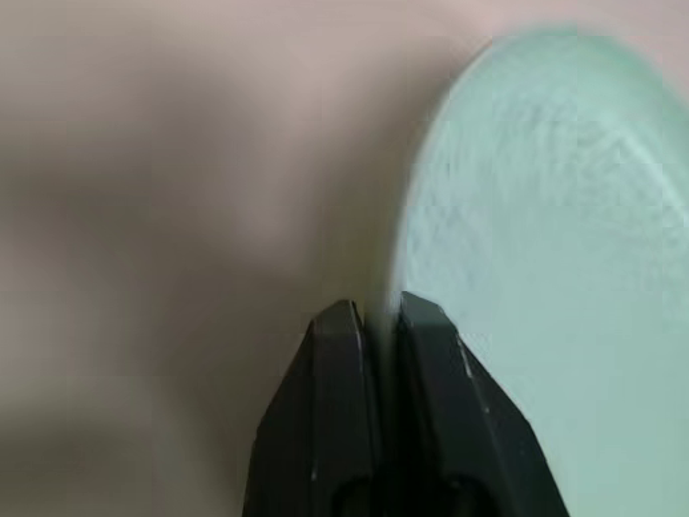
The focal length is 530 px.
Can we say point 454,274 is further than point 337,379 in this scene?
Yes

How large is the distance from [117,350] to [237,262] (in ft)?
0.103

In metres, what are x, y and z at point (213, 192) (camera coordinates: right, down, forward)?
(-0.030, -0.015, 0.118)

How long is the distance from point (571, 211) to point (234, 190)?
0.101 metres

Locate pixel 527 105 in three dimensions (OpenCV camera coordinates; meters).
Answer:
(0.051, -0.043, 0.150)

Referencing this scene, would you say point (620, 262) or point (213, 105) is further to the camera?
point (620, 262)

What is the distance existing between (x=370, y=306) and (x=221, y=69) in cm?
7.5

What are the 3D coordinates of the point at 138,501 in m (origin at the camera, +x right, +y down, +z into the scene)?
(-0.035, 0.042, 0.087)

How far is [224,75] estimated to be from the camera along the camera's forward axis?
129 mm

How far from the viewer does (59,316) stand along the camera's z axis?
93 millimetres

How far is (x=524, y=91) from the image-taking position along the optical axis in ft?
0.493

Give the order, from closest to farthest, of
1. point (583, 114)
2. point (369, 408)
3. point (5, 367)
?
point (369, 408)
point (5, 367)
point (583, 114)

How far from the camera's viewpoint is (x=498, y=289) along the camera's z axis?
0.132 m

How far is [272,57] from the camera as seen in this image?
0.459 ft

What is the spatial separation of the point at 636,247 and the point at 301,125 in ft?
0.397

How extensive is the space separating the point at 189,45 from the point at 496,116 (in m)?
0.081

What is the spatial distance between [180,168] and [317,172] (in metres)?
0.036

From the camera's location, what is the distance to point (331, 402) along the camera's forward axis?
66 mm

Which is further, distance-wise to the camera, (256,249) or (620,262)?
(620,262)

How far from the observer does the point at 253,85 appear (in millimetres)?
133

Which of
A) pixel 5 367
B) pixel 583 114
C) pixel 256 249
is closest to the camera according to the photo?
pixel 5 367

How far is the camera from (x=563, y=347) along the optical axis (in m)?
0.146

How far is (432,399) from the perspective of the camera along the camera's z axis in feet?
0.222
